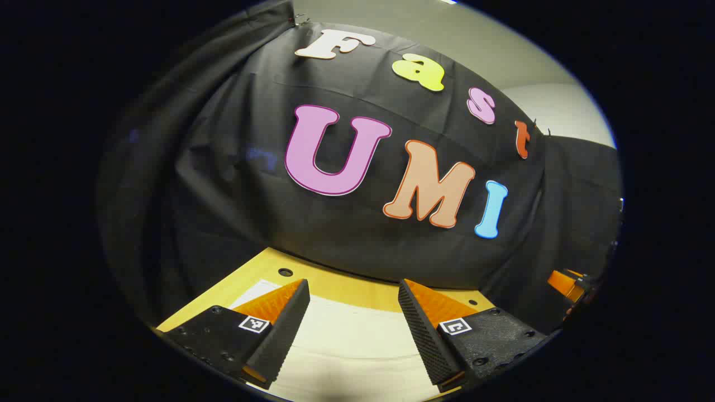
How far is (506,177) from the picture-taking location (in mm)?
541

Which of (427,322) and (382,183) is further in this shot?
(382,183)

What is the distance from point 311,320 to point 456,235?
1.854 ft

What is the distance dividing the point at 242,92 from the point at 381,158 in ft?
1.876

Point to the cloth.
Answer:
[346,340]

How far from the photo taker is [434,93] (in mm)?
484

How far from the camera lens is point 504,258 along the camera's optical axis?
0.586 metres

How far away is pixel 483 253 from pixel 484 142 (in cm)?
51.4

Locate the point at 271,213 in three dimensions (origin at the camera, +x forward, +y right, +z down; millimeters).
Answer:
(553, -285, 36)

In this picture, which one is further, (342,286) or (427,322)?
(342,286)

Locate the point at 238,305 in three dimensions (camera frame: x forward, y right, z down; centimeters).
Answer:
(29.0, -28.0, 27.3)

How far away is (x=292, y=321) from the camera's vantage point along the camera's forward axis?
8.6 centimetres

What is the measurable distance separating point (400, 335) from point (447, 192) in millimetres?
515

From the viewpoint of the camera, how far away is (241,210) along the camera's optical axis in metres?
0.540

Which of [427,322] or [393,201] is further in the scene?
[393,201]

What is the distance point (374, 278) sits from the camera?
0.632 metres

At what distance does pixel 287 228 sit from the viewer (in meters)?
0.571

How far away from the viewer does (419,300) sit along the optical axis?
0.325ft
